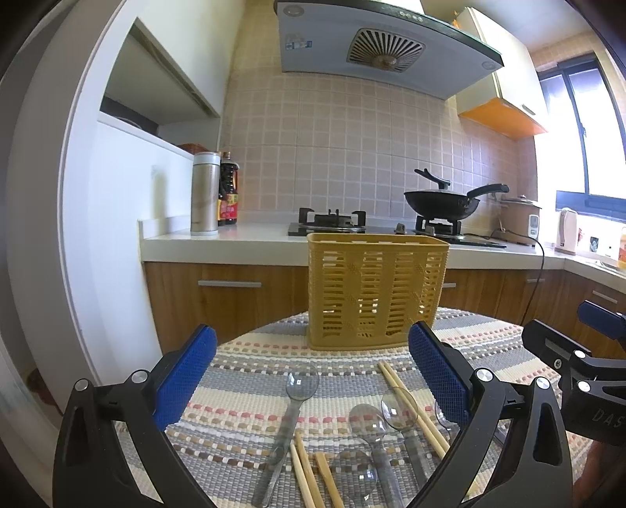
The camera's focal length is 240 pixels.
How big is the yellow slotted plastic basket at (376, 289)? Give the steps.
Physical size ≈ 16.1 cm
Edges: (377, 233), (378, 349)
Apparent size = √((378 - 377)² + (349 - 233)²) = 116 px
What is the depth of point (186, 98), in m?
0.651
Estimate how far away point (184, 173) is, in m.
0.644
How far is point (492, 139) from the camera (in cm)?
102.3
